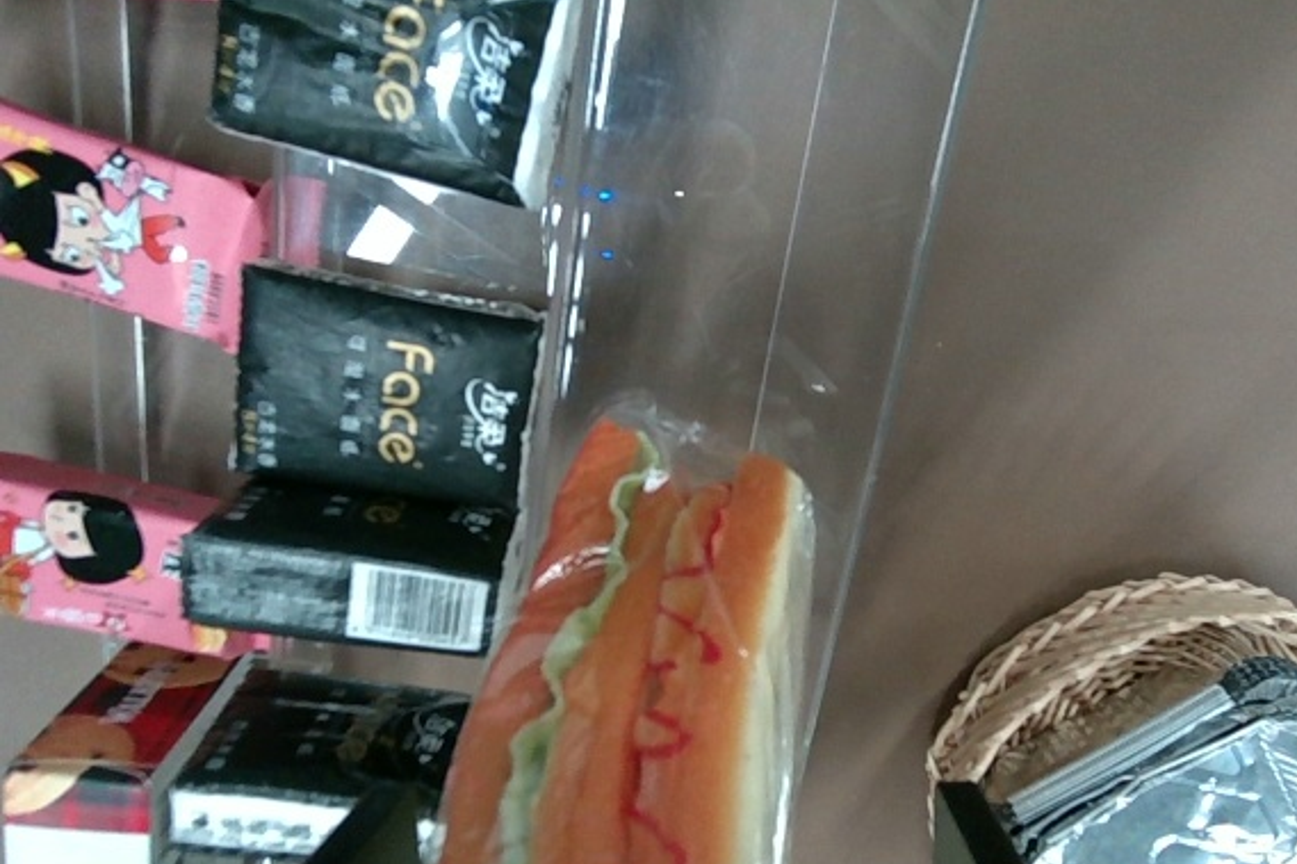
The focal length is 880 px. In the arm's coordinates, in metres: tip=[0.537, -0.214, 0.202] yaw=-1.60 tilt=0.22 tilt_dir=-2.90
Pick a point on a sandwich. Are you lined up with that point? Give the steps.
Sandwich: at (648, 716)
Where the gripper would land: (684, 790)
Offset right in the picture ≈ -0.005 m
Offset up in the picture ≈ 0.023 m
Picture right, in the arm's axes = (cos(yaw), sin(yaw)) = (cos(-1.60), sin(-1.60)) = (-0.029, -1.000)
Picture up, in the arm's axes = (-sin(yaw), cos(yaw)) = (1.000, -0.029)
Move = offset right × picture right + offset up × picture up = -0.005 × (-0.029, -1.000) + 0.023 × (1.000, -0.029) = (0.023, 0.004) m
Target = tip + move = (0.537, -0.214) + (0.023, 0.004) = (0.560, -0.210) m
Length of the move = √(0.023² + 0.004²) = 0.023 m
Lined up (within 0.02 m)? 0.023 ≥ 0.02, so no
